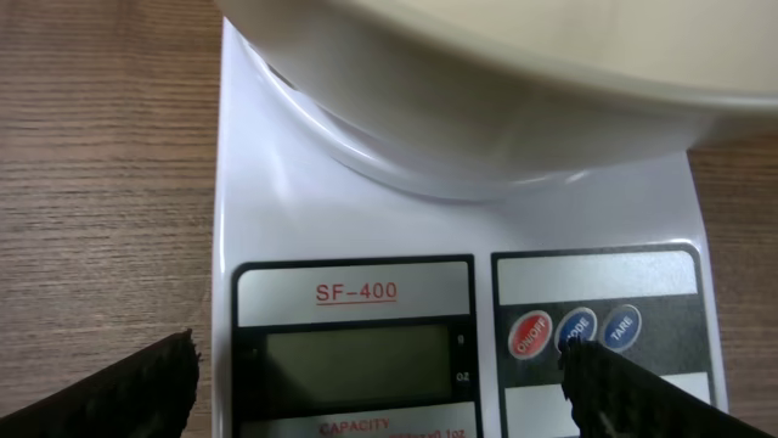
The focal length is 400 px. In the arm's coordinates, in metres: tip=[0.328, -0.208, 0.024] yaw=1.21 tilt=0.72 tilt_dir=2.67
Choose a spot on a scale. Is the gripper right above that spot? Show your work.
Scale: pixel (401, 298)
Where the gripper would land: (380, 355)
Gap right in the picture ≈ 0.006 m
Gap up in the picture ≈ 0.015 m
Picture right, in the arm's axes = (cos(yaw), sin(yaw)) = (cos(1.21), sin(1.21)) = (0.353, 0.936)
Picture up, in the arm's axes = (-sin(yaw), cos(yaw)) = (-0.936, 0.353)
Move = gap right × picture right + gap up × picture up = 0.006 × (0.353, 0.936) + 0.015 × (-0.936, 0.353) = (-0.012, 0.011) m
Goal = tip + move = (0.328, -0.208) + (-0.012, 0.011) = (0.316, -0.197) m
Distance to move = √((-0.012)² + 0.011²) = 0.016 m
Lined up (within 0.02 m)? 0.016 < 0.02, so yes
